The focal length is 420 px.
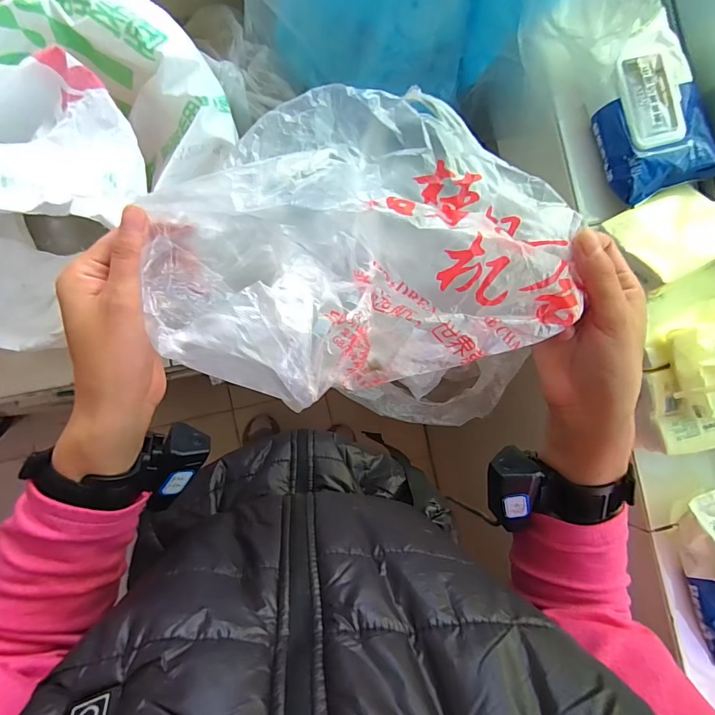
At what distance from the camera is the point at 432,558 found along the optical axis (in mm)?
237

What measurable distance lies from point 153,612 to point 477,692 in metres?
0.15

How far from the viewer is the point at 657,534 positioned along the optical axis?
458 mm

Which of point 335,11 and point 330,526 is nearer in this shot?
point 330,526

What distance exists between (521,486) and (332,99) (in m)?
0.29

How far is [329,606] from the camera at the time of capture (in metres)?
0.21

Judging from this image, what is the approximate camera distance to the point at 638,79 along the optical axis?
0.43 metres

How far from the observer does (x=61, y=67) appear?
389mm

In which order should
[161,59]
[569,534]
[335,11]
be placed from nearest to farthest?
[569,534]
[161,59]
[335,11]

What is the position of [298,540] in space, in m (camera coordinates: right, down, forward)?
(-0.037, 0.113, 0.257)

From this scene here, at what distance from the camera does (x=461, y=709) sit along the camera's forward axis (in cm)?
16.9

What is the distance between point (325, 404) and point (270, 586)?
111.6cm

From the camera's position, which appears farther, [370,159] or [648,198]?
[648,198]

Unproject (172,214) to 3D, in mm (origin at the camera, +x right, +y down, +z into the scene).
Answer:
(-109, -84, 249)

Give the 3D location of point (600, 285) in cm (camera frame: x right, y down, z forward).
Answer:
(14.6, -4.3, 25.6)

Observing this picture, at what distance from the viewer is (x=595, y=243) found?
254mm

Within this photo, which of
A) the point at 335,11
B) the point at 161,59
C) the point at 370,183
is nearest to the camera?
the point at 370,183

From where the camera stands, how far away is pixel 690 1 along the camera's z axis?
1.524 feet

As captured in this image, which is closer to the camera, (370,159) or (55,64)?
(370,159)

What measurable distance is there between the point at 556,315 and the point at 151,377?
0.832 ft

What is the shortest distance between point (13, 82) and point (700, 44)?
2.247 ft

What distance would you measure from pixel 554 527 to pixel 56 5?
0.63 m

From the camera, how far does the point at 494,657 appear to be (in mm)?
183
